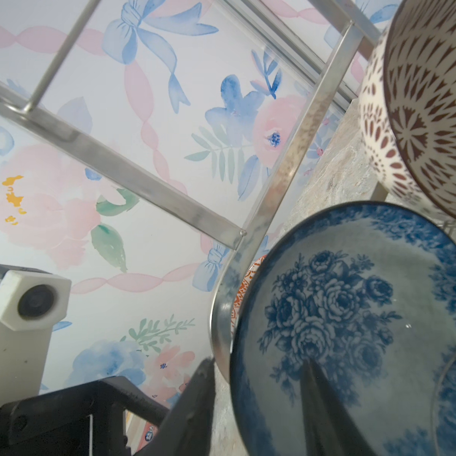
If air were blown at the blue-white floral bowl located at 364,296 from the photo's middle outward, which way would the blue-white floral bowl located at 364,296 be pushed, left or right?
right
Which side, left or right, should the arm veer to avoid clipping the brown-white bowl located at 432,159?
left
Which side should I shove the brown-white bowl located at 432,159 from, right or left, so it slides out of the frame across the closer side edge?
left
